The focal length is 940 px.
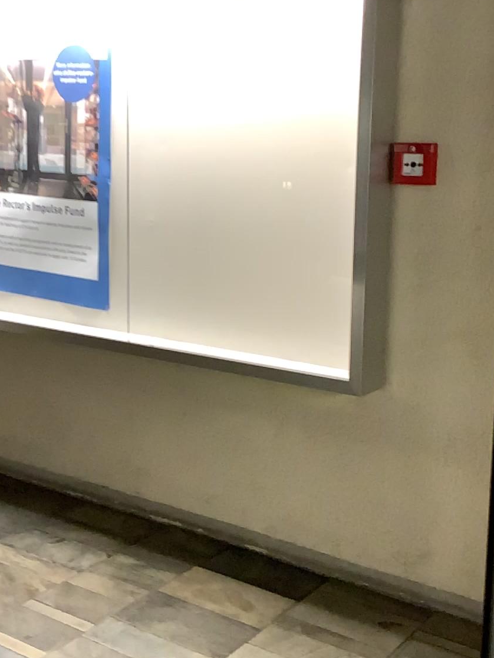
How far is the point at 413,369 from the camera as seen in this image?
316 cm

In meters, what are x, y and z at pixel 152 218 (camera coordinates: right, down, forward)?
(-0.37, -0.43, 3.67)

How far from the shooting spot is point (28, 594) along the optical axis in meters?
3.31

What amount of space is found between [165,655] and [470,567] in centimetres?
104

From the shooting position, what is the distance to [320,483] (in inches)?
135

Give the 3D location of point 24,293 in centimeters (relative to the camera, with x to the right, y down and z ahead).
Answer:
(-98, -16, 414)

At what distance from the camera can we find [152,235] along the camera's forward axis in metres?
3.69

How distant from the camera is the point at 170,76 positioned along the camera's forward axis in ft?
11.5

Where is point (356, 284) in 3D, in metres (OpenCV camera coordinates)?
(0.37, -0.15, 3.15)

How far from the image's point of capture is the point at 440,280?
9.99ft

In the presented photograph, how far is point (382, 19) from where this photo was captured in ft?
9.73

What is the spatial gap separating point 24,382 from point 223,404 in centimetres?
112

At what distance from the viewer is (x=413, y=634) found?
3058mm

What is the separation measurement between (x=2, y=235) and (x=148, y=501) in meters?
1.34

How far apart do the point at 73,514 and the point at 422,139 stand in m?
2.16

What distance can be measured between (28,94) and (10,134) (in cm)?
20

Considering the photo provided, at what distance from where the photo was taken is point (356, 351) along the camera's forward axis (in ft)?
10.5
